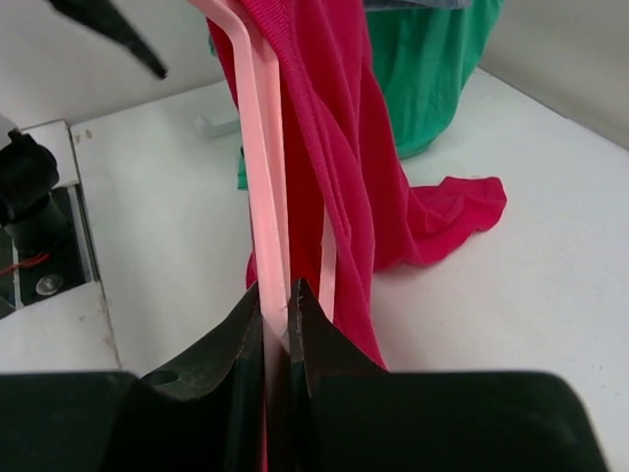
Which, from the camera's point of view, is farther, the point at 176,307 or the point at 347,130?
the point at 176,307

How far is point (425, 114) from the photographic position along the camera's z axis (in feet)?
2.03

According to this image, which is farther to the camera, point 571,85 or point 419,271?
point 571,85

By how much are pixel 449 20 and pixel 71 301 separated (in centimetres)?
53.9

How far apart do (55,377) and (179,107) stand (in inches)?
31.72

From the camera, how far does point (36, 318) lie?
0.49 m

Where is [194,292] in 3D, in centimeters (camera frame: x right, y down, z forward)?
(-13.5, 6.3, 50.5)

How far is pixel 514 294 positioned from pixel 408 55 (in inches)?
12.46

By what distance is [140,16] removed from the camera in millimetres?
712

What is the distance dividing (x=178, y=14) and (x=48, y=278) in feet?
1.56

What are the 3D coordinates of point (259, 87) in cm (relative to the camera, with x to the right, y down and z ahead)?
(-1.7, -4.5, 13.7)

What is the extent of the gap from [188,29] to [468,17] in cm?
46.8

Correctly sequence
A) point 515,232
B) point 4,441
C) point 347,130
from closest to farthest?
point 4,441
point 347,130
point 515,232

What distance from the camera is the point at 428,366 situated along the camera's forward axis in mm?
436

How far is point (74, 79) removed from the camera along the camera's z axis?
728 millimetres

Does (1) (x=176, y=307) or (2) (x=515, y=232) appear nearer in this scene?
(1) (x=176, y=307)

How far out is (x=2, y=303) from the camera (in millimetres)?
506

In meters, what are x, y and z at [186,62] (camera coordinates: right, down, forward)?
(-0.229, -0.310, 0.797)

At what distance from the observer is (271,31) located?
14.0 centimetres

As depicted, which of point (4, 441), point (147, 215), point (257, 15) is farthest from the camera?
point (147, 215)

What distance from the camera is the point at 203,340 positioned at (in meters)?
0.10

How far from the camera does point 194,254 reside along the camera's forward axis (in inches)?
21.42

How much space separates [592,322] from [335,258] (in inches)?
14.95
